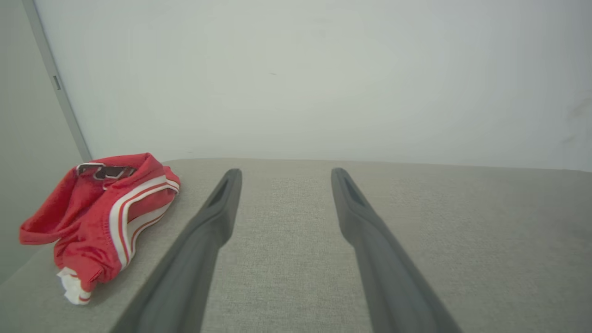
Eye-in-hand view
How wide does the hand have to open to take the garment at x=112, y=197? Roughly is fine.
Around 0.11 m across.

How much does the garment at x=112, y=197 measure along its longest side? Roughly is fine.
I'd guess 0.16 m.

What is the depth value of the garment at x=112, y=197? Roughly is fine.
It's about 0.24 m away.

